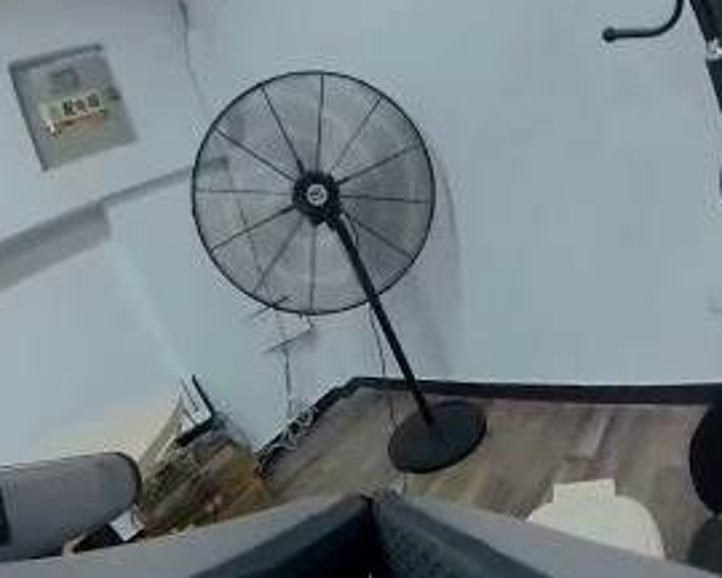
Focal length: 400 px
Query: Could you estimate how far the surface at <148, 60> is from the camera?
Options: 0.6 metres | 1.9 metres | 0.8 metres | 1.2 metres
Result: 1.9 metres
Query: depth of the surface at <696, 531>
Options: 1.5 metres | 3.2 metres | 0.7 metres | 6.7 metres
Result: 0.7 metres
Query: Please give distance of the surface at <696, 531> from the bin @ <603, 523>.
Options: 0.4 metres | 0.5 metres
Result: 0.5 metres
